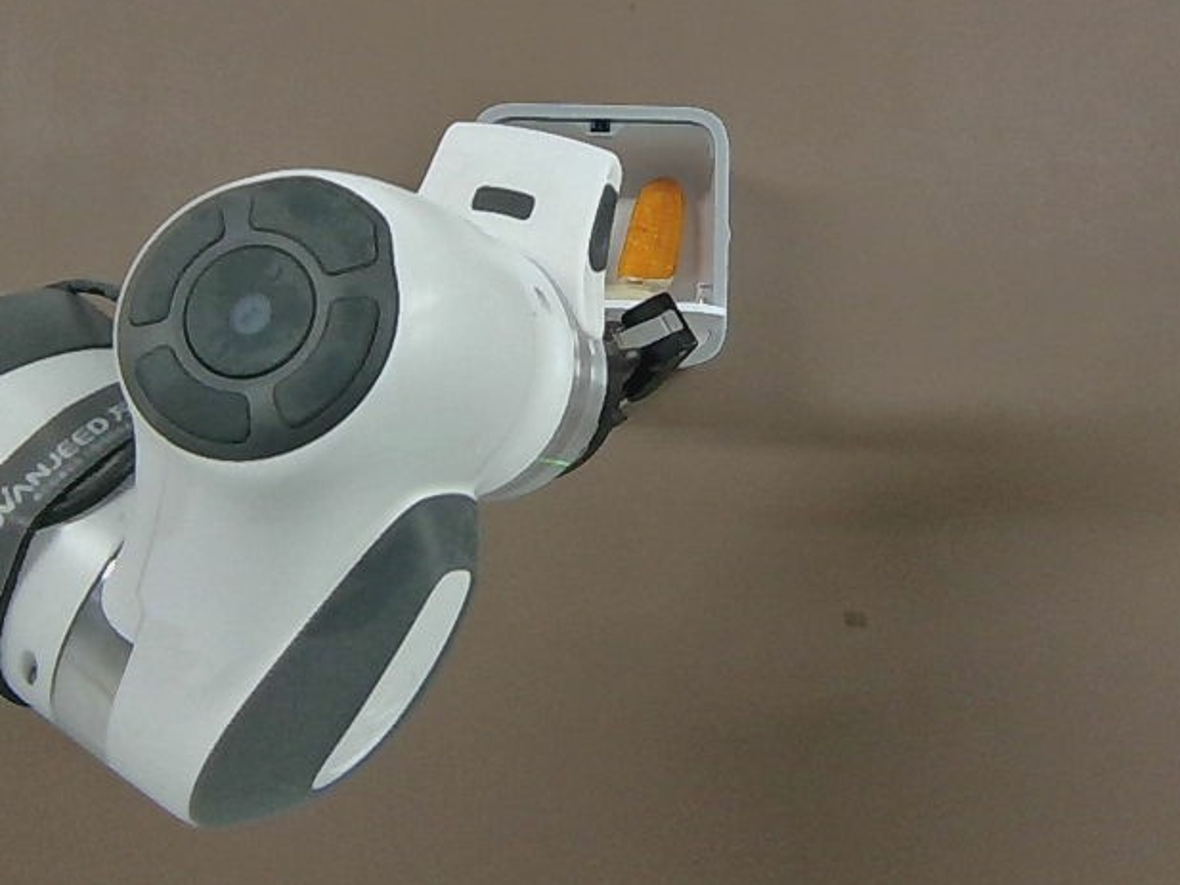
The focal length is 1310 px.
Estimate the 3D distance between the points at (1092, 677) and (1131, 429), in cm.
16.3
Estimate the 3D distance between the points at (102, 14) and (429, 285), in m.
0.674
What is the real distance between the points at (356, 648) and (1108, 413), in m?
0.653
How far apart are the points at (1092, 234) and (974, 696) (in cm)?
31.6
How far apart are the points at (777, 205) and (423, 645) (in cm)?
56.1
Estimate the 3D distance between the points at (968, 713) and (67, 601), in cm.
65.5
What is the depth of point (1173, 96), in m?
0.897
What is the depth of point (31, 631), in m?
0.344
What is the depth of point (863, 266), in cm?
88.5
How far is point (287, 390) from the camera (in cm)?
30.3
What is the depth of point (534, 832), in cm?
82.7
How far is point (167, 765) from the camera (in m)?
0.336
